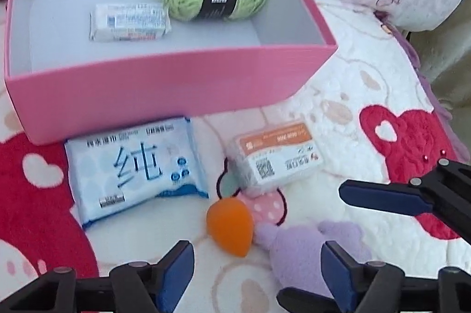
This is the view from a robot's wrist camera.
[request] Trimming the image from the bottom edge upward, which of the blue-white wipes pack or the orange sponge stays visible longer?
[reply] the blue-white wipes pack
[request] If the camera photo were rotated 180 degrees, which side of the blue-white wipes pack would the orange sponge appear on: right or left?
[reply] left
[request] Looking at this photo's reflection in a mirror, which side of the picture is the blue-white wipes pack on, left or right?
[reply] right
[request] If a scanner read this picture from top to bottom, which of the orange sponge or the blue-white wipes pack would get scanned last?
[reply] the orange sponge
